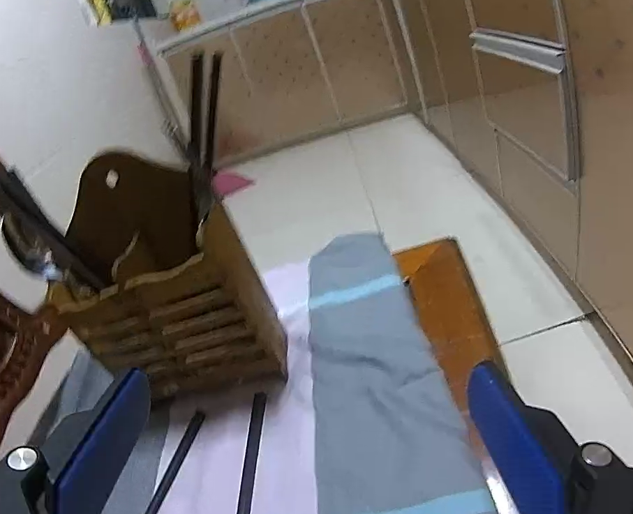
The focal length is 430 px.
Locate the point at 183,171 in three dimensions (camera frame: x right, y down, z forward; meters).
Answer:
(-0.093, -0.060, 0.289)

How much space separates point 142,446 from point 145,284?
0.149 meters

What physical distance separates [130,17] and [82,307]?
6.436 feet

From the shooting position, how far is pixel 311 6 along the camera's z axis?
1845 millimetres

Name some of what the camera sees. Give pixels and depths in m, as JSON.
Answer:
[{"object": "counter", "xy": [444, 286], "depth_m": 0.352}, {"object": "brown wooden utensil holder", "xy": [193, 328], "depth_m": 0.287}, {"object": "dark-handled utensil", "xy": [38, 224], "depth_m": 0.294}]

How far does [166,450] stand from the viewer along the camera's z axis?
0.296m

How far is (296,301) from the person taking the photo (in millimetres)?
389

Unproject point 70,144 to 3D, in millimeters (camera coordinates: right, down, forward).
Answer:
(-740, -336, 1110)

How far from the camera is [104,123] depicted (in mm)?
1326

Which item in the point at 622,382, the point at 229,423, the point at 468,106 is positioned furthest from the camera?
the point at 468,106

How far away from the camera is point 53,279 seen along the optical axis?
0.285m

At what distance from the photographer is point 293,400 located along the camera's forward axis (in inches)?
11.79

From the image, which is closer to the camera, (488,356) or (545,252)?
(488,356)

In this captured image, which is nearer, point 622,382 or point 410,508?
point 410,508

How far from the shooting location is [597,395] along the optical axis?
60.8cm

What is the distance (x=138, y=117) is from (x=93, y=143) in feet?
1.303

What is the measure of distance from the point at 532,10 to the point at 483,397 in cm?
72.6

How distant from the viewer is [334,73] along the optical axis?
2038 millimetres
